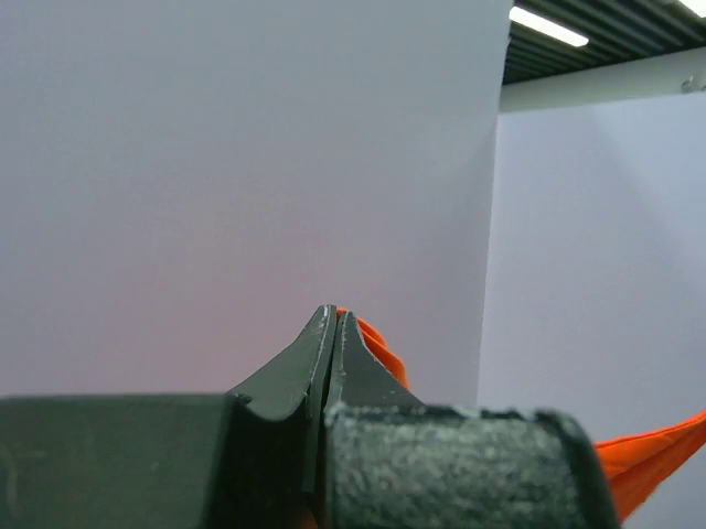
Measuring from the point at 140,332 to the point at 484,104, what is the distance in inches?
30.33

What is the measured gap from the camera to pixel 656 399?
2.608 feet

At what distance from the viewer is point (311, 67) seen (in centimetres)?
64.3

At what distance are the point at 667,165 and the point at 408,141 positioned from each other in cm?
45.1

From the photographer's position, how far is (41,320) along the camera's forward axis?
0.513 meters

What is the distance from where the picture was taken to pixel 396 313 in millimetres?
877

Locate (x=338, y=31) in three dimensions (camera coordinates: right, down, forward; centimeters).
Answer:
(-1.9, -36.3, 65.6)

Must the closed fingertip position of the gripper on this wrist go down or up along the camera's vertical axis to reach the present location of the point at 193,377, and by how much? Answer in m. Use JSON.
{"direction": "down", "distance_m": 0.145}

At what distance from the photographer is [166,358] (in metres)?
0.616

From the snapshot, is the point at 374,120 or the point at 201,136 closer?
the point at 201,136

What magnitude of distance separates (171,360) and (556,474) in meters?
0.662

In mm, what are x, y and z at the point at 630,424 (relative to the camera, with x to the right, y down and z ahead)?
(546, 303, 836)

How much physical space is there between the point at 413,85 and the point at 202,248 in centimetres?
46.3

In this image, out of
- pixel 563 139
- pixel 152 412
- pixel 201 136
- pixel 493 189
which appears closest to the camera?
pixel 152 412

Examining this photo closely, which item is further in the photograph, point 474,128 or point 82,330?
point 474,128

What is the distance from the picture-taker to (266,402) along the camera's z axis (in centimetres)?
7.1

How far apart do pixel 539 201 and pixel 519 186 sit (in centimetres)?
5.9

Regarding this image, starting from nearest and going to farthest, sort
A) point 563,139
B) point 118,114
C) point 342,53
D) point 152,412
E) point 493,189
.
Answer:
point 152,412
point 118,114
point 342,53
point 563,139
point 493,189

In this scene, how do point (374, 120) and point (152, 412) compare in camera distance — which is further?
point (374, 120)

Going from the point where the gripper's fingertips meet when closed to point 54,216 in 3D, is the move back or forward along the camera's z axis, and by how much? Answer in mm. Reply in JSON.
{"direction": "forward", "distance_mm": 346}

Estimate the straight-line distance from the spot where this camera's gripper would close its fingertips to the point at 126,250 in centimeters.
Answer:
49.1

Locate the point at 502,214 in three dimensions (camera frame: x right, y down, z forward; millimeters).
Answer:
(351, -128, 1003)

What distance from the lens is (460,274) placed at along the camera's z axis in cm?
97.2

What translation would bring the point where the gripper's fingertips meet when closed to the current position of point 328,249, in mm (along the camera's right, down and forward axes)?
(-33, -51, 589)

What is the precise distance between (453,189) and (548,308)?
1.106 ft

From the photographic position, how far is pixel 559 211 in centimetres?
90.1

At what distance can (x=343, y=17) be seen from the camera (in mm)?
655
